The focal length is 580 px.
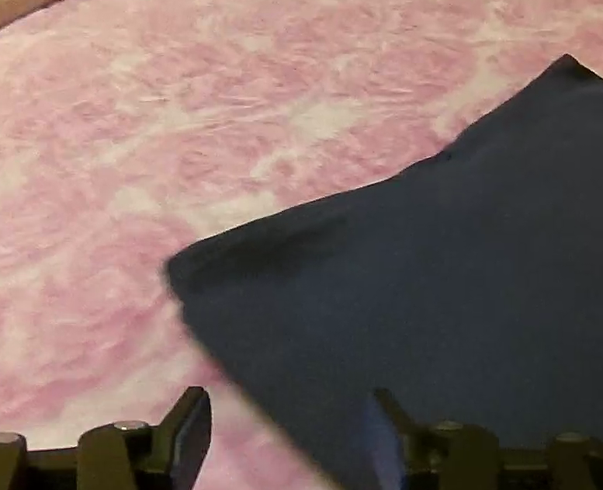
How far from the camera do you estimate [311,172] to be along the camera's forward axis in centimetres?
37.9

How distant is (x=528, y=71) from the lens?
43.1cm

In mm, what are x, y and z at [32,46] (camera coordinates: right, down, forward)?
(-378, -283, 725)

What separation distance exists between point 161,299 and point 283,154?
0.478 ft

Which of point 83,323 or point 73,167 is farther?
point 73,167

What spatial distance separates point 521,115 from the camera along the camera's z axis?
343 millimetres

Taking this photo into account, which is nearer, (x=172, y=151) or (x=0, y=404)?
(x=0, y=404)

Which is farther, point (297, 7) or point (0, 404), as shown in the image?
point (297, 7)

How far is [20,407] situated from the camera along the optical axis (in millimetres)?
263

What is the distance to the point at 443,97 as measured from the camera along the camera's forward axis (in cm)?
42.3

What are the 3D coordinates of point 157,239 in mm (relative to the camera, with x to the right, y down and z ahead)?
(-89, -4, 352)

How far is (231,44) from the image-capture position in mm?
576

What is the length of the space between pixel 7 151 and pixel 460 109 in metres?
0.405

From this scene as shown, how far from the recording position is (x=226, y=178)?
39.0 centimetres

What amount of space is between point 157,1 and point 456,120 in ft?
1.752

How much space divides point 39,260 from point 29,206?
0.075 m

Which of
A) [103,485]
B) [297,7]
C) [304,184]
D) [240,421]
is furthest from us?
[297,7]

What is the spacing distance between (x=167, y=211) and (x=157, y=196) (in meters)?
0.022

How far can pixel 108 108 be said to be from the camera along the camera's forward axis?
20.39 inches

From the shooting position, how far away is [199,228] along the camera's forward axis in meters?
0.353

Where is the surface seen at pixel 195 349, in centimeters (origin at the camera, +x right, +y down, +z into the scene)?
(-5.1, 5.0, 27.4)

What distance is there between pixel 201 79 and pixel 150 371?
339mm

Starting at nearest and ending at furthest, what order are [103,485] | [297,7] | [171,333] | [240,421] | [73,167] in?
[103,485] → [240,421] → [171,333] → [73,167] → [297,7]
